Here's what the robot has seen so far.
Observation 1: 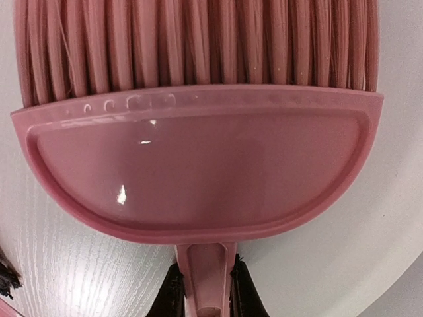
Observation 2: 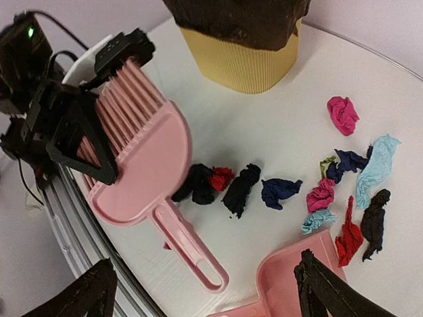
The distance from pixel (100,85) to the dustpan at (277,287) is 0.325 metres.
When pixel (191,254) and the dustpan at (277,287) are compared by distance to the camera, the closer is pixel (191,254).
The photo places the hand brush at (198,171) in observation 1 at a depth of 0.066 metres.
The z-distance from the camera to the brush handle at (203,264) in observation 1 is 0.082 metres.
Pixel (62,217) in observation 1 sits 0.077 metres from the camera.
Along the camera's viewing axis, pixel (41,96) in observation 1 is 0.055 metres out.
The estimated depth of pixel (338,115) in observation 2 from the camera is 0.350 metres.
